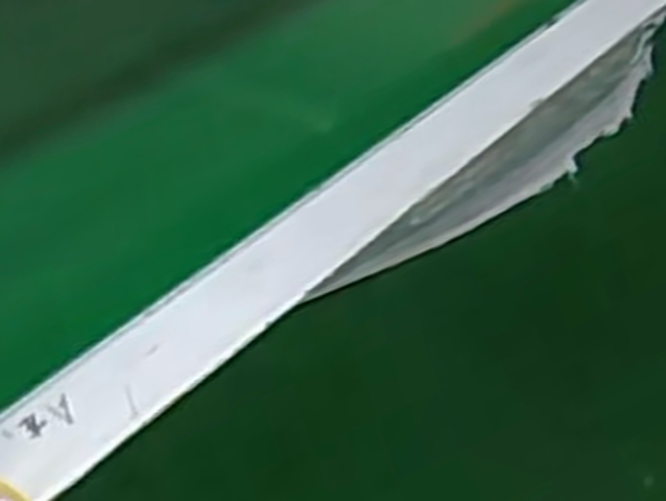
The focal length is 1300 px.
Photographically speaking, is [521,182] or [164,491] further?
[521,182]

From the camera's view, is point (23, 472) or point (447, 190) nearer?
point (23, 472)

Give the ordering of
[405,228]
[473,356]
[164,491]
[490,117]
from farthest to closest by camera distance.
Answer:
[490,117]
[405,228]
[473,356]
[164,491]

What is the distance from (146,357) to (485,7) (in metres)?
0.522

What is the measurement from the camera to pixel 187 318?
0.488 meters

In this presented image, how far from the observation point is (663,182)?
561 millimetres

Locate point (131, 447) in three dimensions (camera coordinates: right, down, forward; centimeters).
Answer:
(-6.6, 6.5, 43.0)

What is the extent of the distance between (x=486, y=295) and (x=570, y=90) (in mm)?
166

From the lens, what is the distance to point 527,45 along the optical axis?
669mm

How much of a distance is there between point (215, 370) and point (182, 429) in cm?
3.0

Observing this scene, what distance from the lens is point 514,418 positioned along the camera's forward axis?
44.6 cm

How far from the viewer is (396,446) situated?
43.6cm

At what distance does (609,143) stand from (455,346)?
0.159 meters

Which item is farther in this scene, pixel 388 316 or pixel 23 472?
pixel 388 316

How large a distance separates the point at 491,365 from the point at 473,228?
0.287 ft

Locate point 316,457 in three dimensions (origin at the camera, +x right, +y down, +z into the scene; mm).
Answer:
(-5, 68, 431)

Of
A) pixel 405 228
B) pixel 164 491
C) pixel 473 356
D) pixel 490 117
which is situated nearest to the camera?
pixel 164 491

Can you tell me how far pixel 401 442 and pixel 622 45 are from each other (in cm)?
31.5

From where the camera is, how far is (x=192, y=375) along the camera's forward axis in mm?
459

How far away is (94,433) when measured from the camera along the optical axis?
43.6cm

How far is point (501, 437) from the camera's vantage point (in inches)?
17.21

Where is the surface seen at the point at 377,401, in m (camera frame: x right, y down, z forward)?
(0.015, 0.053, 0.453)

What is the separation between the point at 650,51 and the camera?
661mm
